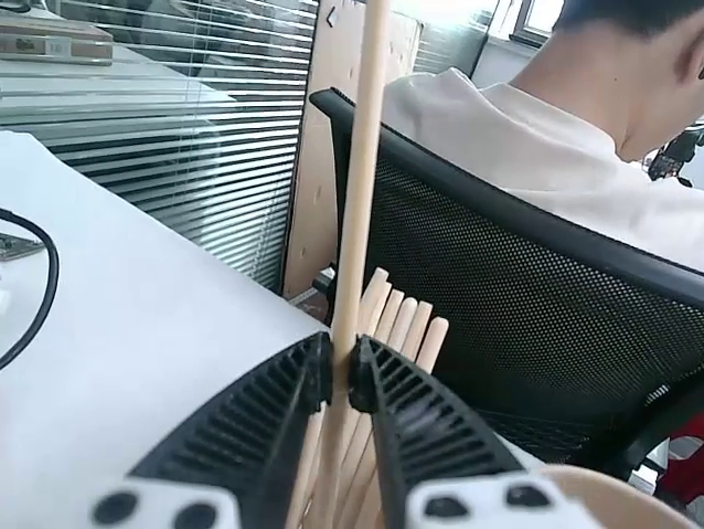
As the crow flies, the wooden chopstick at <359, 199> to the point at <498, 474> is 7.0 cm.
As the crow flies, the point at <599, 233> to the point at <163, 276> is 35.9 cm.
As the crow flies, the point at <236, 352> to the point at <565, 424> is 39.3 cm.
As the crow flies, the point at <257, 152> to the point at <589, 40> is 75.6 cm.
